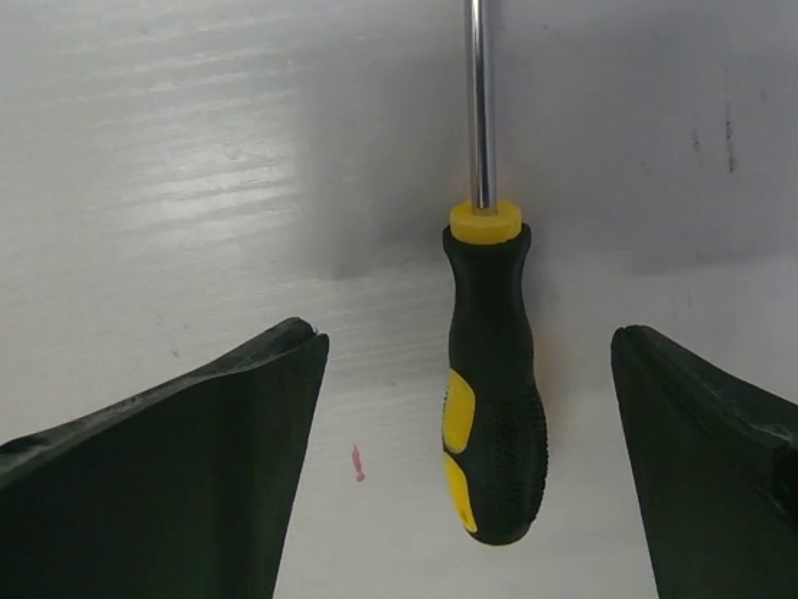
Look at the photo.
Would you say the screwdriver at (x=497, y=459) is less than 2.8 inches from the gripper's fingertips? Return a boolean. true
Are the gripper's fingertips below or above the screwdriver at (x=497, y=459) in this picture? above
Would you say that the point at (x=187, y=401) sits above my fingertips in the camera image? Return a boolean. false
